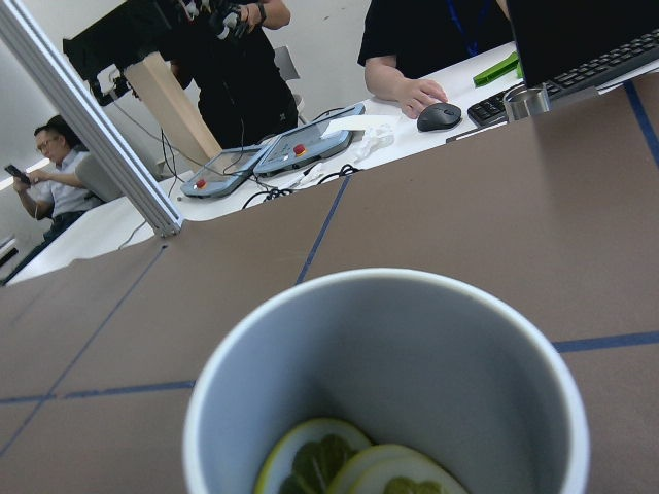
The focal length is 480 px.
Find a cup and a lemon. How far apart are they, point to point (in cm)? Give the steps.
Cup: pixel (410, 355), depth ≈ 15.1 cm
Lemon: pixel (307, 457), depth ≈ 14.9 cm
Gap in the image plane ≈ 4.5 cm
Depth gap = 15.1 − 14.9 = 0.2 cm
Straight-line distance = √(gap in the image plane² + depth gap²) = √(4.5² + 0.2²) = 4.5 cm
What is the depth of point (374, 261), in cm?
55.8
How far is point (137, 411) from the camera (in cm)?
55.1
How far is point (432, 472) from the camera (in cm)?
15.5
